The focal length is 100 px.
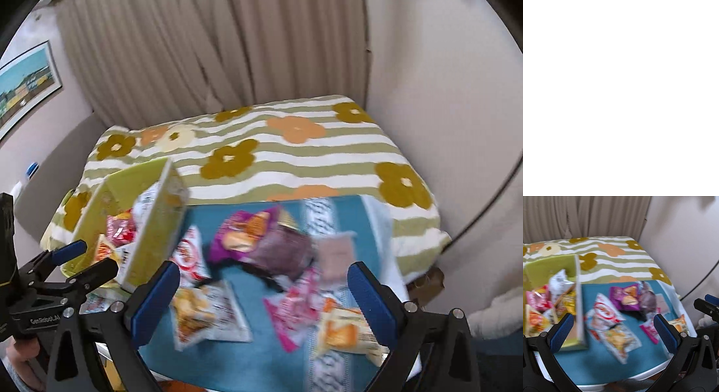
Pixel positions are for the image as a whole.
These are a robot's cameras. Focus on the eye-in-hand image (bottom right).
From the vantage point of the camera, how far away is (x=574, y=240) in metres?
0.97

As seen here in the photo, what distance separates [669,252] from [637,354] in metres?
1.06

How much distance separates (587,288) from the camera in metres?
0.39

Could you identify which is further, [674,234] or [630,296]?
[674,234]

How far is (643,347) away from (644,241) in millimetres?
1430

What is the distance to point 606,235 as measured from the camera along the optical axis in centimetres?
128.5

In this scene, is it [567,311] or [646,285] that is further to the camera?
[646,285]

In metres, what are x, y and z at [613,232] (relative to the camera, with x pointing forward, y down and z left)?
(1.286, -0.968, 0.115)

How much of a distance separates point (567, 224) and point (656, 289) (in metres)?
1.32

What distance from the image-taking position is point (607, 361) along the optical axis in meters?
0.24

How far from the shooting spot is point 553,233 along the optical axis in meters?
0.89

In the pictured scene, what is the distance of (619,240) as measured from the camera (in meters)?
1.14

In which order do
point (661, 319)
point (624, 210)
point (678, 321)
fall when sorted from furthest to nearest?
point (624, 210), point (678, 321), point (661, 319)

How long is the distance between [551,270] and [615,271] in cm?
49.9

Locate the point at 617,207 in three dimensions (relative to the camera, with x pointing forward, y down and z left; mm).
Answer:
(923, -1205, 21)

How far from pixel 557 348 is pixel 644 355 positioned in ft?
1.00

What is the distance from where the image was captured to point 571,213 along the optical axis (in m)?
0.74

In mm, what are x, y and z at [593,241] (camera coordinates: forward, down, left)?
(933, -596, 311)

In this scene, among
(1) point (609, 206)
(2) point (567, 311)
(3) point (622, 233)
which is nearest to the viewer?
(2) point (567, 311)

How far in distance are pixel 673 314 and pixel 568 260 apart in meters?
0.52

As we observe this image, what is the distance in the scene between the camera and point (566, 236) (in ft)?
3.19

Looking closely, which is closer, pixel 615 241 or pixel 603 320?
pixel 603 320

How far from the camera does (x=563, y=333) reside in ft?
0.25
